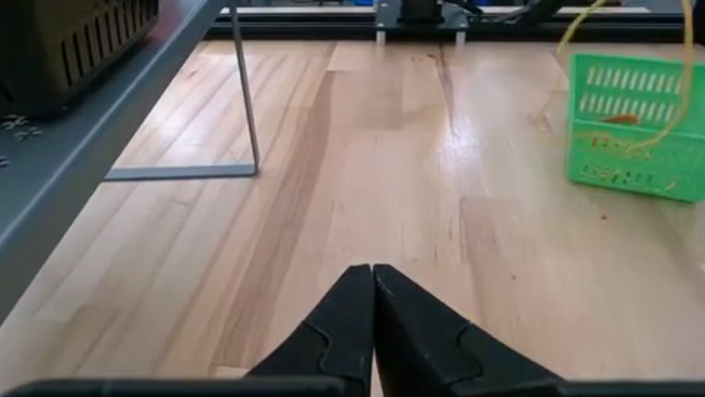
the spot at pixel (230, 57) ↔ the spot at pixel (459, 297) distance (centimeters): 48.7
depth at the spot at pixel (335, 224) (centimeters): 34.3
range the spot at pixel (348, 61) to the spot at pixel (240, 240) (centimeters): 35.3
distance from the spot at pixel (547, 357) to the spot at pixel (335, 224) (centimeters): 16.0
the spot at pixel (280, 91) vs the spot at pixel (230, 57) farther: spot at pixel (230, 57)
